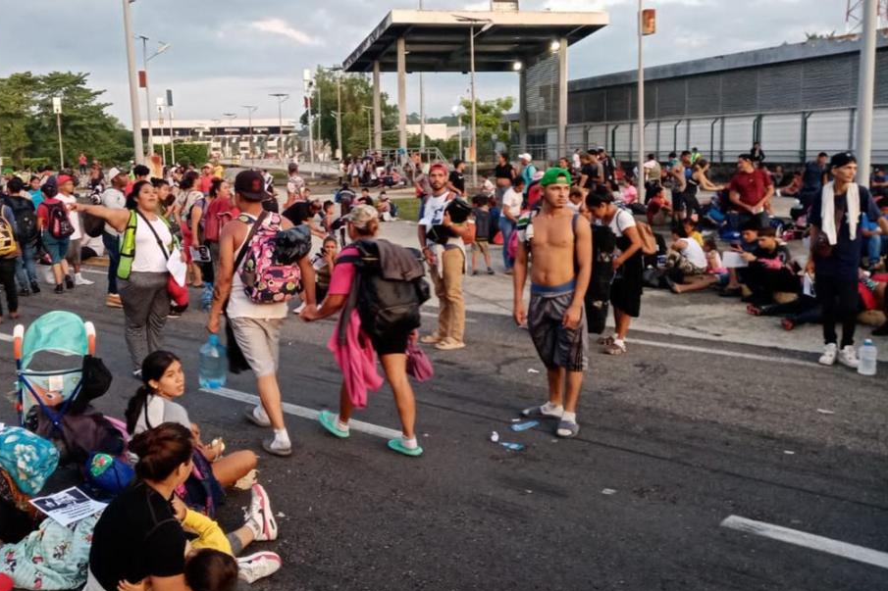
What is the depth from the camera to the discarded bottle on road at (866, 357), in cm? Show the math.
Opposite edges: (868, 338), (866, 376)
True size parallel to the image plane ~ 33.7 cm
Size in pixels = sqrt((868 - 866)**2 + (376 - 338)**2) = 38 px
Focal length ~ 930 px
Distance = focal length * true size / size in pixels = 930 * 33.7 / 38 = 824.8 cm
